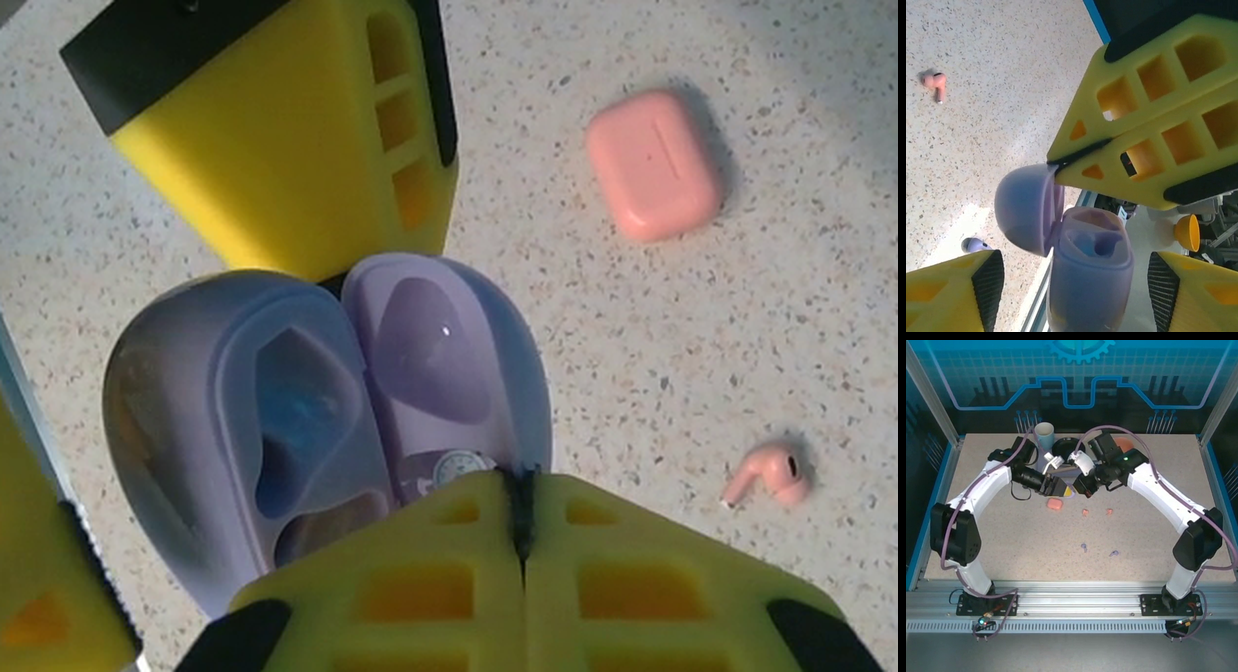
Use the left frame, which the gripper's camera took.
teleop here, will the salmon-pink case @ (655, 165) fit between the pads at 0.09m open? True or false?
True.
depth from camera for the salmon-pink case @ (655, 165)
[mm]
300mm.
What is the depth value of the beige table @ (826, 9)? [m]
0.318m.
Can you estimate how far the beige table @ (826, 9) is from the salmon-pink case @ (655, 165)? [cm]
10.2cm.
